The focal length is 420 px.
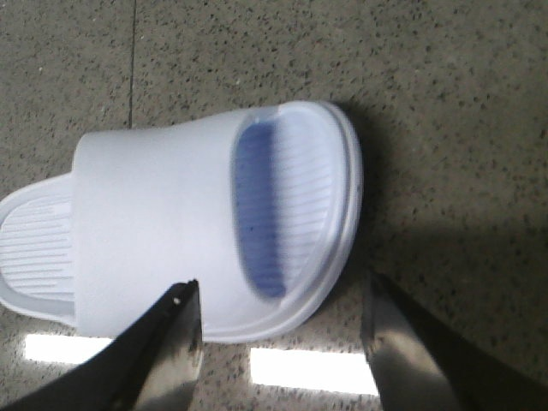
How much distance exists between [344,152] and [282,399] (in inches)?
4.46

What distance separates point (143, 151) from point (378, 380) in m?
0.131

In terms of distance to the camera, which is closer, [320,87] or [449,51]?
[449,51]

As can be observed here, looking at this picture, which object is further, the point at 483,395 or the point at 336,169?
the point at 336,169

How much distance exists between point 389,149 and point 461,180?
0.106 ft

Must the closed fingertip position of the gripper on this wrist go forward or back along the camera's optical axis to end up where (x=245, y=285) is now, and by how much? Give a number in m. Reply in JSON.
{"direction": "forward", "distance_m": 0.053}

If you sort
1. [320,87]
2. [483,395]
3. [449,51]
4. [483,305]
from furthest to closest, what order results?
1. [320,87]
2. [449,51]
3. [483,305]
4. [483,395]

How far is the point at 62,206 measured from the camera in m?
0.244

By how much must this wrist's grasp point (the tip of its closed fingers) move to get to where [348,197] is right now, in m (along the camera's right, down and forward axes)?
(0.027, -0.031, 0.044)

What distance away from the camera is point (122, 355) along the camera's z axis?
7.7 cm

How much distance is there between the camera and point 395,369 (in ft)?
0.296

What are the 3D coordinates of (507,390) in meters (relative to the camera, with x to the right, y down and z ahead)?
(0.035, 0.029, 0.063)

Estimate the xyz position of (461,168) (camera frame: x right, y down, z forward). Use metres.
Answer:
(0.077, -0.011, 0.171)

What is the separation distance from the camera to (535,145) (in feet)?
0.527

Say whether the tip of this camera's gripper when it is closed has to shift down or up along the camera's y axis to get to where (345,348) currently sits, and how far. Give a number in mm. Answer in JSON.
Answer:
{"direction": "down", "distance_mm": 33}

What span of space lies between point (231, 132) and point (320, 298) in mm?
77

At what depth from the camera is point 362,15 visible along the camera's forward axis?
0.204 meters

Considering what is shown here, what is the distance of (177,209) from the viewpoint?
175 mm

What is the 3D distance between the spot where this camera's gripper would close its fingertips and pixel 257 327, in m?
0.068

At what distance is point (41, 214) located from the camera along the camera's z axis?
0.816ft

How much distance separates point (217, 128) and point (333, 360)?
111 mm

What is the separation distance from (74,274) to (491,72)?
19.4 centimetres

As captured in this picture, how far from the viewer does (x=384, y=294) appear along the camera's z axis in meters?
0.099

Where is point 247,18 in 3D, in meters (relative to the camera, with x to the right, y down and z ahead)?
(-0.014, -0.099, 0.237)

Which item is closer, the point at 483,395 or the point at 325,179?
the point at 483,395

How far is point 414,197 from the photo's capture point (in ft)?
0.583

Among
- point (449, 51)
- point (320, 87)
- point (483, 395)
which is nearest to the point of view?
point (483, 395)
